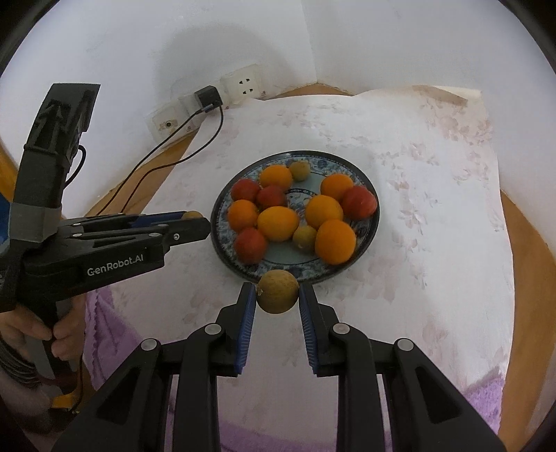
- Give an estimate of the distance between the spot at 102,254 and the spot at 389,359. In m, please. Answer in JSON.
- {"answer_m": 0.13}
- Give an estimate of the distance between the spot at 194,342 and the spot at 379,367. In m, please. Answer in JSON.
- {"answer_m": 0.07}
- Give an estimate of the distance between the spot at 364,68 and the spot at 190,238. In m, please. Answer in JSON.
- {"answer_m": 0.43}
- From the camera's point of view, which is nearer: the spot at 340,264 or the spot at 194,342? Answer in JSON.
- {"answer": "spot at 194,342"}
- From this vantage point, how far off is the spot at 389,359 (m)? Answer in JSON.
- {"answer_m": 0.06}
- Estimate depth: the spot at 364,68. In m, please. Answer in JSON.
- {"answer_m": 0.30}
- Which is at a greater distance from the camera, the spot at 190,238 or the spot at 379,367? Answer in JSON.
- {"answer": "spot at 190,238"}
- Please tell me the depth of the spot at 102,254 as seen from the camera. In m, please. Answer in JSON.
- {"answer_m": 0.07}
